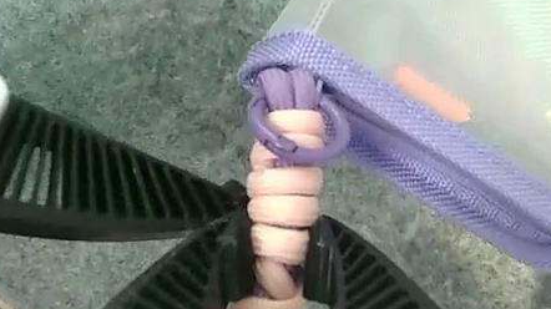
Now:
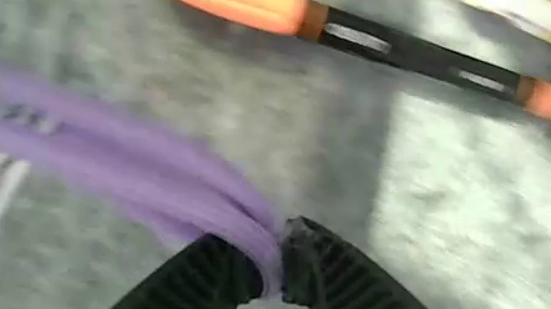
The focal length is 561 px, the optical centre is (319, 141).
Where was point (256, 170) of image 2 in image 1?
[411, 199]
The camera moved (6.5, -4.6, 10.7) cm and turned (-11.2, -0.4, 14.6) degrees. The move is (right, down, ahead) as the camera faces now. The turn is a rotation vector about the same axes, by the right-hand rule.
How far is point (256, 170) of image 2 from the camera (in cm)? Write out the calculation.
In image 1: (411, 199)
Lens distortion: small
Corrected for the turn = (411, 199) rotated by (11.2, 0.4, -14.6) degrees = (413, 64)
Disparity in x = 413 - 256 = 157 px
Pixels from centre = 413 - 319 = 94 px
Depth = (focal length * move right - pixels from centre * move ahead) / disparity = (561 * 6.5 - 94 * 10.7) / 157 = (3646.5 - 1005.8) / 157 = 2640.7 / 157 = 16.8 cm
